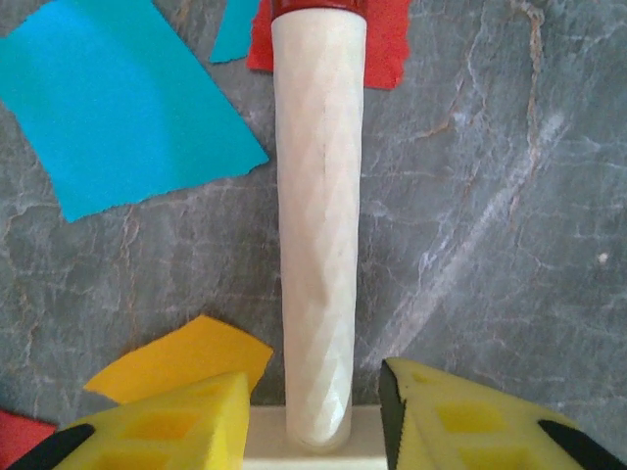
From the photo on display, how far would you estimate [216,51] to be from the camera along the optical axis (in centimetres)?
10.6

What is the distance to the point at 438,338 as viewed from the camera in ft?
0.41

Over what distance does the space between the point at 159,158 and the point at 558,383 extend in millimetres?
147

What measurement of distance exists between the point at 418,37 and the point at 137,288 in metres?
0.11

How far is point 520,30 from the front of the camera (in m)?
0.11

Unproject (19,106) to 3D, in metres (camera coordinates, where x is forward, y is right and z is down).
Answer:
(0.108, -0.082, -0.037)

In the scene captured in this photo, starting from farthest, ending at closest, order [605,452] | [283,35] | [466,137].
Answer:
[466,137]
[283,35]
[605,452]

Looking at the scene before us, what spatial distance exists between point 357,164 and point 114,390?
0.11 m

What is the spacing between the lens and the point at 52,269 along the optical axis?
0.12 m

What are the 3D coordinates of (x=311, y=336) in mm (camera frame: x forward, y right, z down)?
(103, 1, 27)

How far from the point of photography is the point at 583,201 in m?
0.12

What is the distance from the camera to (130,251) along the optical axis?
0.12m

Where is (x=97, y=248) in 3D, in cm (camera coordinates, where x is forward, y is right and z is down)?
(11.7, -6.5, 0.4)

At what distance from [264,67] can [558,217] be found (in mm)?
98

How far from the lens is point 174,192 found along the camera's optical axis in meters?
0.11

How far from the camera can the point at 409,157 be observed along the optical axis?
0.11 metres

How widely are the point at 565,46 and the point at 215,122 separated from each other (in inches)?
3.96

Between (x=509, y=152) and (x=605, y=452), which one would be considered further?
(x=509, y=152)

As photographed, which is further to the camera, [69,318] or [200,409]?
[69,318]

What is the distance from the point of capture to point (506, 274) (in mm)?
120

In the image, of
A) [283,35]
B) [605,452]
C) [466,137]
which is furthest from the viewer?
[466,137]

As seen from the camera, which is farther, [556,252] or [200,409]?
[556,252]

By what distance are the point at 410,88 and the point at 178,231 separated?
0.08 meters
